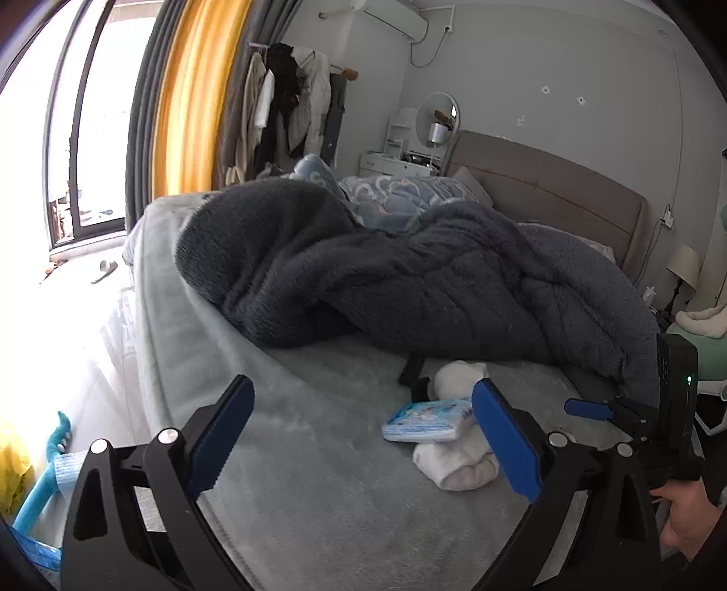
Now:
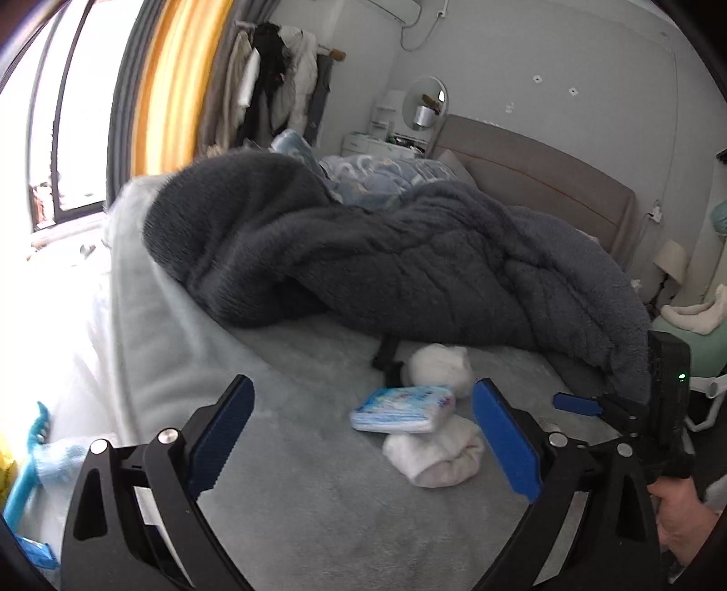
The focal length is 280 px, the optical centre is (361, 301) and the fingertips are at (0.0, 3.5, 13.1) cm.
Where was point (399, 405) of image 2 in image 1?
[426, 417]
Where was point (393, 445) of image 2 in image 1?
[421, 453]
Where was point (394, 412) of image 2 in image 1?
[422, 423]
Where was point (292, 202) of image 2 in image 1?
[320, 229]
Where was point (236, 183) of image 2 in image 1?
[266, 210]
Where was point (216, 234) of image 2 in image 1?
[251, 260]
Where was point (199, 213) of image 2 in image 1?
[233, 240]
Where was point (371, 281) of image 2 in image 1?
[398, 304]
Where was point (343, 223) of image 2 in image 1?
[368, 248]
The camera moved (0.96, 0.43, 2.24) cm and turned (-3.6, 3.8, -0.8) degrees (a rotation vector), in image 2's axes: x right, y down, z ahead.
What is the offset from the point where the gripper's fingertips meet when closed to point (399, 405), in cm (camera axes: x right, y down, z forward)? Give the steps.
In image 1: (426, 417)
Lens distortion: small
Corrected for the turn = (426, 417) rotated by (3.6, -3.8, 0.8) degrees = (404, 396)
Parallax in y = 396 - 405 = -9 px, too small to triangulate
Depth ≈ 19.8 cm
Right of the camera ≈ 2.8 cm
Down from the camera ≈ 7.8 cm
From the fingertips = (right, down, depth) - fingertips = (2.8, 7.8, 19.8) - (0.0, 3.5, 13.1) = (2.8, 4.3, 6.7) cm
Between the fingers? no
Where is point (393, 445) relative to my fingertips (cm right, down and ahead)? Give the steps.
In image 1: (421, 453)
Lens distortion: too large to triangulate
Depth ≈ 18.5 cm
Right of the camera ≈ 2.3 cm
Down from the camera ≈ 10.6 cm
From the fingertips = (right, down, depth) - fingertips = (2.3, 10.6, 18.5) - (0.0, 3.5, 13.1) = (2.3, 7.1, 5.4) cm
Between the fingers? no
